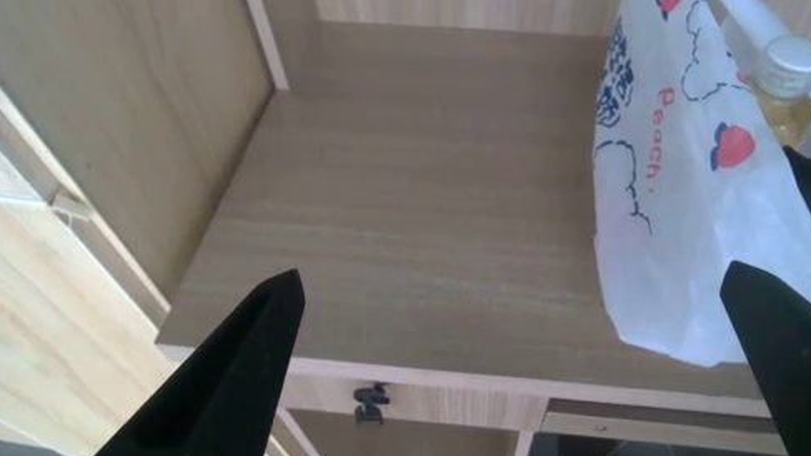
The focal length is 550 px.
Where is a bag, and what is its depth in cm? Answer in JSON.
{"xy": [701, 207], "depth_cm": 33.9}
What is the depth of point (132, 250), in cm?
42.4
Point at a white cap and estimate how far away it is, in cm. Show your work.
Position in the image: (795, 59)
Opposite edges: (783, 99), (799, 38)
Span in the image = sqrt((799 - 783)^2 + (99 - 38)^2) = 63 px
Real span ≈ 4.0 cm
Depth = focal length * real span / span in the image = 550 * 4.0 / 63 = 34.9 cm
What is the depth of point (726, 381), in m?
0.401
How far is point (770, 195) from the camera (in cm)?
30.9
